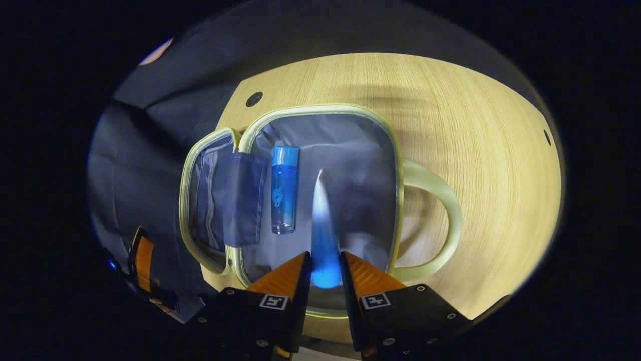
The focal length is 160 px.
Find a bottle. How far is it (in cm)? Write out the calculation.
Pixel: (286, 153)
Opposite edges: (271, 190), (296, 190)
Apparent size = 296 - 271 = 25 px
Actual size: about 3.7 cm
Distance from the camera = focal length * actual size / apparent size = 160 * 3.7 / 25 = 23.7 cm
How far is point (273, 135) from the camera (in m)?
0.24
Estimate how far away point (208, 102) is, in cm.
40.8
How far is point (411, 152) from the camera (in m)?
0.21
